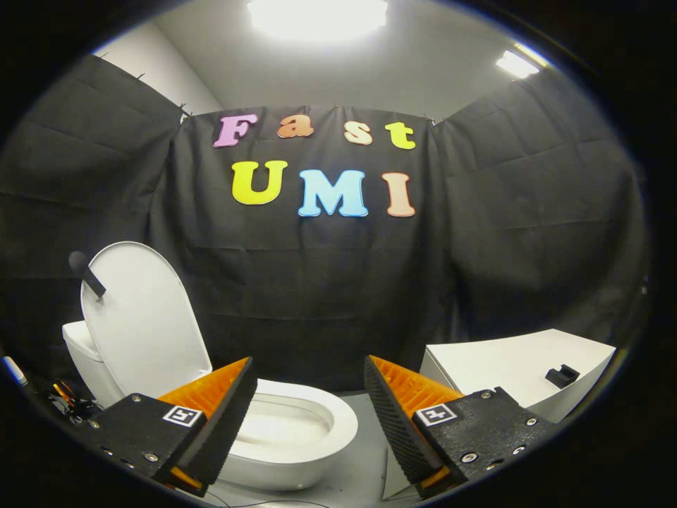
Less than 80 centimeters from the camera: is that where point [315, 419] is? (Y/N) Y
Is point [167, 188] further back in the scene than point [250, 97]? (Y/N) N
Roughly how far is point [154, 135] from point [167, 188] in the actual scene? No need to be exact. 51 centimeters
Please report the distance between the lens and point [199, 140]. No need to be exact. 115 centimeters
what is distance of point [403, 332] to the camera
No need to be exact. 117 centimeters
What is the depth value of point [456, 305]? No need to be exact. 107 centimeters
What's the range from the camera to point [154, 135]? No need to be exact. 96 centimeters
